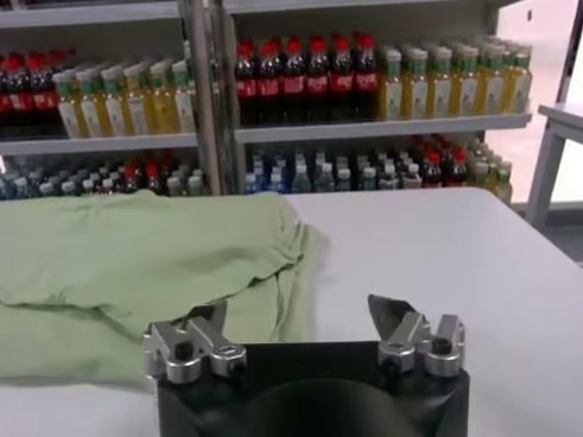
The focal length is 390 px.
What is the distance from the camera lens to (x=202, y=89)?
1057mm

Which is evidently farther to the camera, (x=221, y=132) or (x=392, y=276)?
(x=221, y=132)

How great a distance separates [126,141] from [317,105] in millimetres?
594

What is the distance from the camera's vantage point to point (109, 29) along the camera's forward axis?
1.387 metres

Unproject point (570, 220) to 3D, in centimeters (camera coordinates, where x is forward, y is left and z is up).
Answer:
(192.5, -137.3, -0.9)

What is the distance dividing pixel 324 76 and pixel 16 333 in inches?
40.54

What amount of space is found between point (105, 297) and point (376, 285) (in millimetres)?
239

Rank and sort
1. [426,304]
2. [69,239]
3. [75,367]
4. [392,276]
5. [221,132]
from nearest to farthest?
[75,367], [426,304], [392,276], [69,239], [221,132]

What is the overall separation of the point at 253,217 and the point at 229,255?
3.36 inches

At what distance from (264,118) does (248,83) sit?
111 mm

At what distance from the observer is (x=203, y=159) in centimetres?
113.8

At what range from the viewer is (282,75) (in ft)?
3.819

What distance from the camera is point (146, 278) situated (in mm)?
368

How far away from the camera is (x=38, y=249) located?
42.7 cm

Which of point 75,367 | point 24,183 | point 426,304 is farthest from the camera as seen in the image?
point 24,183

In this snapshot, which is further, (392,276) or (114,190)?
(114,190)

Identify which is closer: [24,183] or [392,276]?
[392,276]

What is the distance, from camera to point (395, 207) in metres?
0.482

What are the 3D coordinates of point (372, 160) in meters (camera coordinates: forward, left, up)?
(1.390, -0.284, 0.202)

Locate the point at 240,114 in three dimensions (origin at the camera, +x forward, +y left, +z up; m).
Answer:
(1.201, 0.155, 0.315)

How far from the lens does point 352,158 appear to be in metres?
1.411

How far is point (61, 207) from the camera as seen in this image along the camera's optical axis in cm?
52.6

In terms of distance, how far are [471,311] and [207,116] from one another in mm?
929
